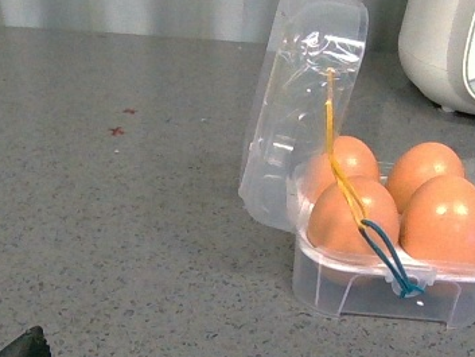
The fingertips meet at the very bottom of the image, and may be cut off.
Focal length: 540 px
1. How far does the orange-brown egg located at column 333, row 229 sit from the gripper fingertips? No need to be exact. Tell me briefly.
146 mm.
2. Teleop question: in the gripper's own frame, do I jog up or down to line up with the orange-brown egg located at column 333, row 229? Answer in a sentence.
Shift down.
